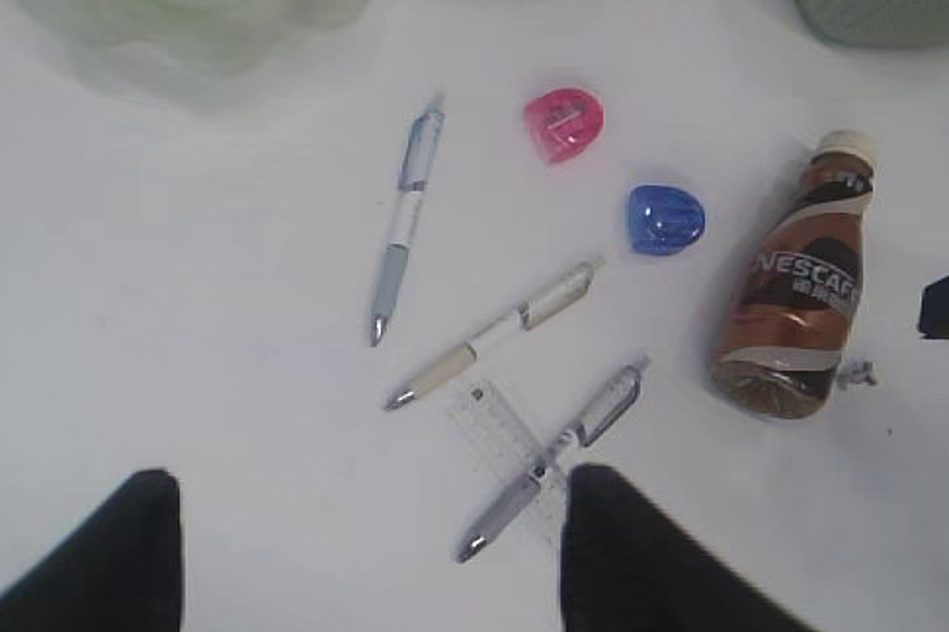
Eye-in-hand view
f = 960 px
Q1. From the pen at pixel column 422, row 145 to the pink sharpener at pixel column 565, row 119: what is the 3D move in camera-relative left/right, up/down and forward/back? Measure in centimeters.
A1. right: 7.9 cm, up: 1.5 cm, forward: 0.9 cm

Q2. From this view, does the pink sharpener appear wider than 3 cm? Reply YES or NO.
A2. YES

